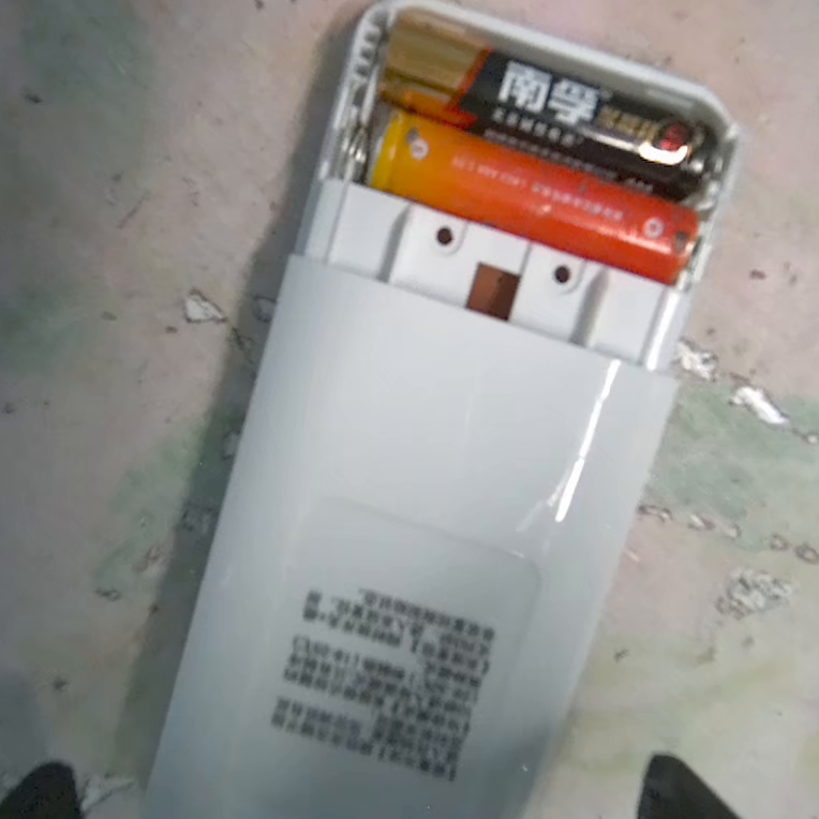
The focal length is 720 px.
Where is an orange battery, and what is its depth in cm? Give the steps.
Pixel: (438, 166)
Edges: (375, 144), (691, 251)
Size in pixels = √((691 - 375)² + (251 - 144)²) = 334 px
Physical size ≈ 4.2 cm
Distance from the camera = focal length × physical size / size in pixels = 720 × 4.2 / 334 = 9.1 cm
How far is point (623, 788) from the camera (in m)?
0.114
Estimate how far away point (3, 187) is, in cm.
10.8
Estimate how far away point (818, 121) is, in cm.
10.2
